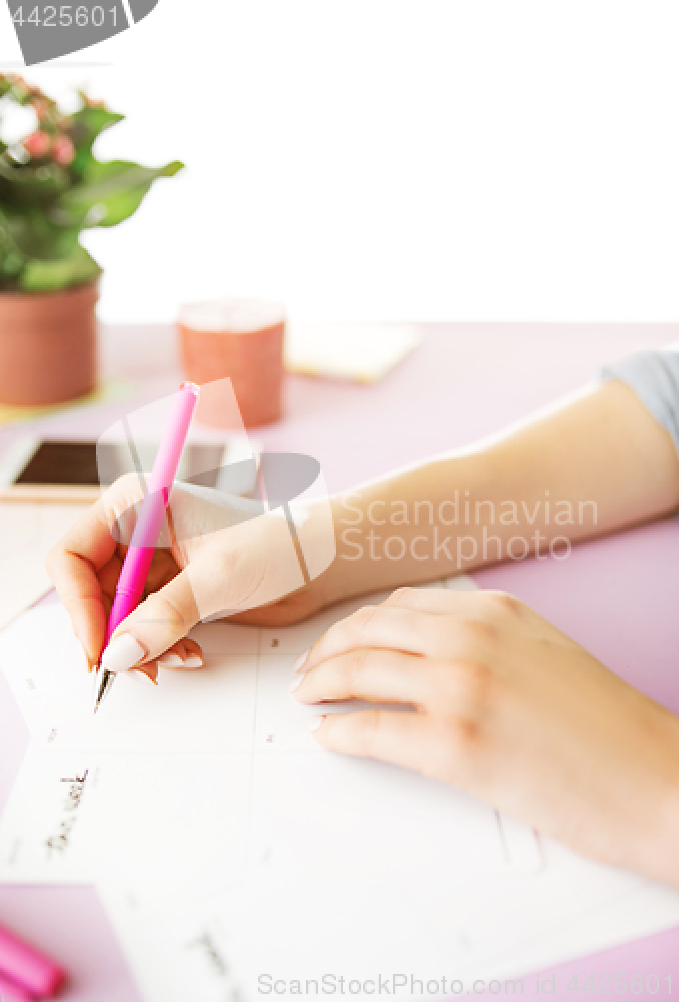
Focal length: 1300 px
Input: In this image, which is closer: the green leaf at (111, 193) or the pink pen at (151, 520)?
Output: The pink pen.
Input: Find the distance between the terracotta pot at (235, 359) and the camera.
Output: I'd estimate 660mm.
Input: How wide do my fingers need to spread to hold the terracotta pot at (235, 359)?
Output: Best guess: 66mm.
